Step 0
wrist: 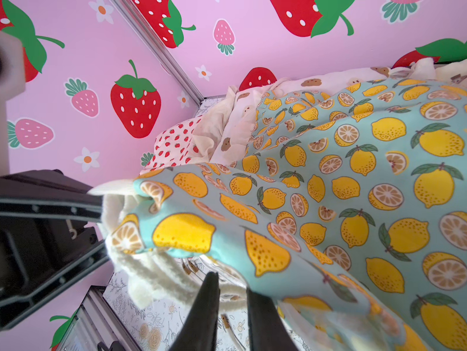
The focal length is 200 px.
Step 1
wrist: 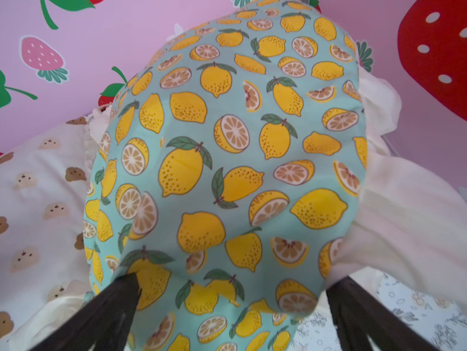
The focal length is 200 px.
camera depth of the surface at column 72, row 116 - 0.521 m
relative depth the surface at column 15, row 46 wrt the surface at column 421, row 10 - 0.112 m
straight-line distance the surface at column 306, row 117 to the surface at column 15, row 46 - 0.552 m
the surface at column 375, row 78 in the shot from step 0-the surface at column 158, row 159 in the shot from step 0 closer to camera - The surface at column 375, row 78 in the shot from step 0
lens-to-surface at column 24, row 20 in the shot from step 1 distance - 0.340 m
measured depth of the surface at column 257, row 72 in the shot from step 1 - 0.130 m
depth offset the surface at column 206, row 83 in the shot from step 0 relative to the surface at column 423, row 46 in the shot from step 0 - 0.341 m
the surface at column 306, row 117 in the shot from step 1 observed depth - 0.126 m
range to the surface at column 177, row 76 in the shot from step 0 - 0.727 m
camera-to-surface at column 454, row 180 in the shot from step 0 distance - 0.143 m
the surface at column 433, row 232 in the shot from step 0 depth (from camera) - 0.142 m
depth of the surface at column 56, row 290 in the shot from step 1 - 0.300 m
